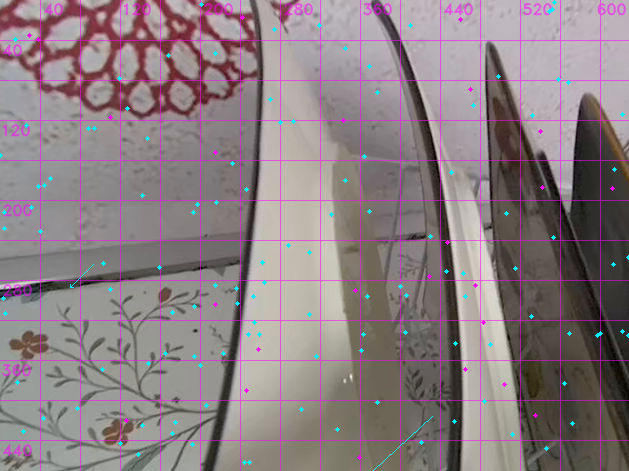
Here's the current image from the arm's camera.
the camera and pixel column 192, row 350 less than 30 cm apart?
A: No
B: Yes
A: No
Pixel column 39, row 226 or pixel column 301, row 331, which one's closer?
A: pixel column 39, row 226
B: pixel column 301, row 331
B: pixel column 301, row 331
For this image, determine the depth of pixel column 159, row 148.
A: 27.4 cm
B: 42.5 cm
B: 42.5 cm
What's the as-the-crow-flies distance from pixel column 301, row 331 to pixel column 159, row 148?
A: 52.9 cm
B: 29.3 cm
B: 29.3 cm
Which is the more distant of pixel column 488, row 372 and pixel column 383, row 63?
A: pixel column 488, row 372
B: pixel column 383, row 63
B: pixel column 383, row 63
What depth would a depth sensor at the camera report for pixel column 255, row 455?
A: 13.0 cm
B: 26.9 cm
A: 13.0 cm
